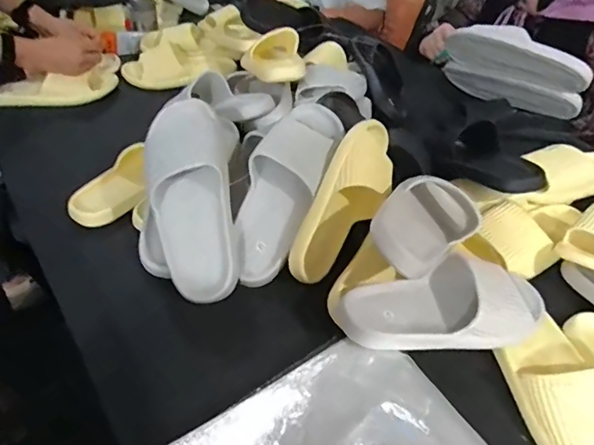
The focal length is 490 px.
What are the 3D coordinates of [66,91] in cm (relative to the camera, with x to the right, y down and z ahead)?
(-45.6, -26.0, 94.0)

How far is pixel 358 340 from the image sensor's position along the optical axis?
0.550 meters

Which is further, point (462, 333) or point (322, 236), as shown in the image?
point (322, 236)

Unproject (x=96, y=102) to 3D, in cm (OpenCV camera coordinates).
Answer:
(-41.7, -25.0, 98.9)

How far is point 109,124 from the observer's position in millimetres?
1021

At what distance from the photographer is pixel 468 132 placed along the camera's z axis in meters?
0.841

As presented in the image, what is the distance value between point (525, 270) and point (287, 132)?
0.377m

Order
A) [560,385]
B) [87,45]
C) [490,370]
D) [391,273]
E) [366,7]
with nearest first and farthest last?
[560,385] → [490,370] → [391,273] → [87,45] → [366,7]

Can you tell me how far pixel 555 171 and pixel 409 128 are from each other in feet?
0.793

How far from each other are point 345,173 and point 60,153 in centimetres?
67.2

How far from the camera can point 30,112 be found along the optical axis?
3.098ft

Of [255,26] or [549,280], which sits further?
[255,26]

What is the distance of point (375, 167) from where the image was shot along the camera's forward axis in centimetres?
66.5

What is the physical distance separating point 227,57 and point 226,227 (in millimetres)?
631

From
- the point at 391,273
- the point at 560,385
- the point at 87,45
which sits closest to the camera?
the point at 560,385

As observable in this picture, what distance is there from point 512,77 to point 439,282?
0.593 meters

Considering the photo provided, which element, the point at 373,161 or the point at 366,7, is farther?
the point at 366,7

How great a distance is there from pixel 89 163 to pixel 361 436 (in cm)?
82.6

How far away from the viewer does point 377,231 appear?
55.4 cm

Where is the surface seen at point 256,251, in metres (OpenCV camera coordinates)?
(-0.055, 0.039, 0.655)

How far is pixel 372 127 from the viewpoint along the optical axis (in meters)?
0.683

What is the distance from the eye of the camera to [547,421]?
1.711 ft

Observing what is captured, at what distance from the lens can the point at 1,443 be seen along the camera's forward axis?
2.827 feet
